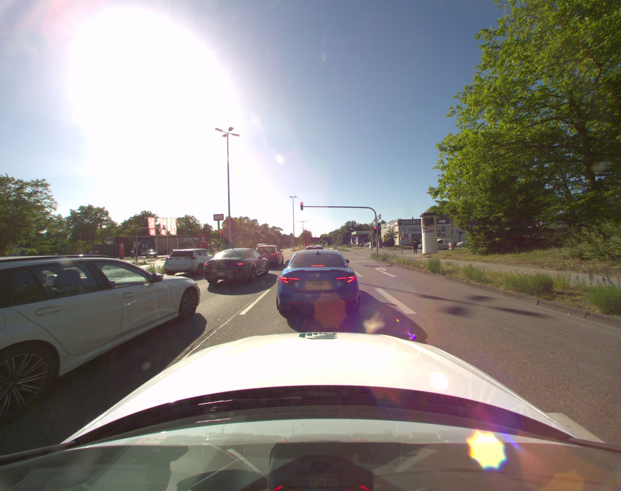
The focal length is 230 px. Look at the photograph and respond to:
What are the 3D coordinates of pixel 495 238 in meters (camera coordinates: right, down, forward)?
(11.06, -0.34, 14.23)

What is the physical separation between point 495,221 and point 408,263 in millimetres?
5657

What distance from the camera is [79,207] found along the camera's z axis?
77.4m

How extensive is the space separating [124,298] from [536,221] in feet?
57.2

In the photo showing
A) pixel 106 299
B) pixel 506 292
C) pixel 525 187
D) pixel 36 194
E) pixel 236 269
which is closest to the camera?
pixel 106 299

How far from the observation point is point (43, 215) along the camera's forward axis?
2157 centimetres

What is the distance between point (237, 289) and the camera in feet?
27.2

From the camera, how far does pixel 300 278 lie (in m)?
4.66

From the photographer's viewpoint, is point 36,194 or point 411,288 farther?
point 36,194

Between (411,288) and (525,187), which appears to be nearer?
(411,288)

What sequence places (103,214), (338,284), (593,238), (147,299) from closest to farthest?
(147,299), (338,284), (593,238), (103,214)

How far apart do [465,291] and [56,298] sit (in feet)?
29.9

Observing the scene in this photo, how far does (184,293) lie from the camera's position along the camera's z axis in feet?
15.7

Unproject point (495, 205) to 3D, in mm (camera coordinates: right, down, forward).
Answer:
(10154, -2154, 13029)

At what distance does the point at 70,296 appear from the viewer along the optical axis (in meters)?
2.66

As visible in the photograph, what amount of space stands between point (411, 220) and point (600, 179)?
44.8 meters

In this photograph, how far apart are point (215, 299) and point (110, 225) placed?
9832cm

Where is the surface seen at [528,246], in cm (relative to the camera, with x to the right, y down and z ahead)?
(1226, 14, 1336)

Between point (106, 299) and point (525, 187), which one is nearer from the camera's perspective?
point (106, 299)

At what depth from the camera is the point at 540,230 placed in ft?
44.0

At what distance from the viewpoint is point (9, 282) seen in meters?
2.24

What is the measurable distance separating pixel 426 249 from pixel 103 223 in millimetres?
99904

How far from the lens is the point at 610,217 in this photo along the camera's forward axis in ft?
29.2
